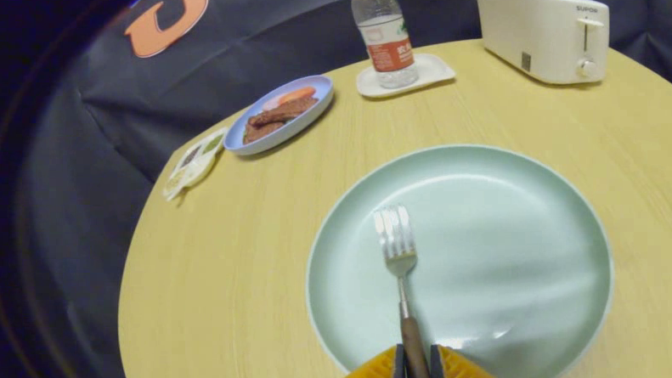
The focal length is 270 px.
Is the table near (212, 301) in excess of 9.9 cm from the lens?
=> yes
What distance separates the plate near (535, 200) from the table near (212, 301)?
=> 31.7 cm
Distance from the surface at (217, 182) to the surface at (339, 151)?
=> 22.6 cm
What is the distance between the camera and the plate near (535, 200)?
=> 16.1 cm
Of the surface at (580, 343) and the surface at (424, 233), which has the smaller depth?
=> the surface at (580, 343)
How much distance separates the camera from the surface at (471, 281)?
=> 14.7 cm
Is the surface at (554, 326) located more distant from the camera compared to the surface at (339, 151)?
=> no
